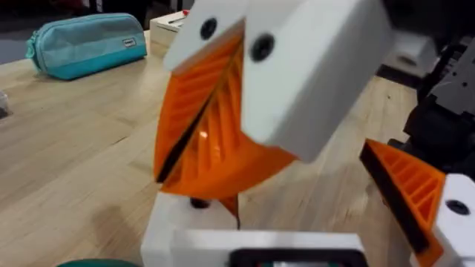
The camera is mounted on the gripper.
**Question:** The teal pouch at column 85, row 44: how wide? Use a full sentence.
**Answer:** The span of the teal pouch at column 85, row 44 from edge to edge is 10.3 centimeters.

